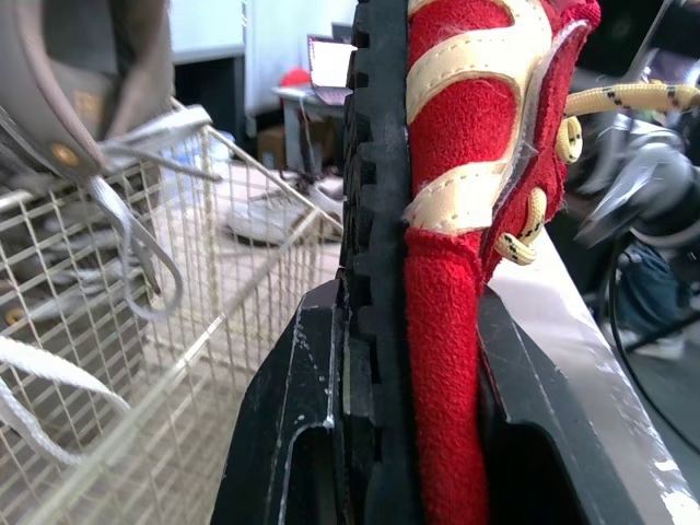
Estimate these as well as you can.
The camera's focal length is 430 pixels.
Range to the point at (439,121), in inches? Approximately 3 in.
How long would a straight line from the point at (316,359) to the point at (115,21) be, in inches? Approximately 8 in.
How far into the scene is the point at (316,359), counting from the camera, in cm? Approximately 6 cm.
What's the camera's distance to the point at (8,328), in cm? Approximately 16 cm.
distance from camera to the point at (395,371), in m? Approximately 0.06 m.
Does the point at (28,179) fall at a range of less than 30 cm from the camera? Yep.
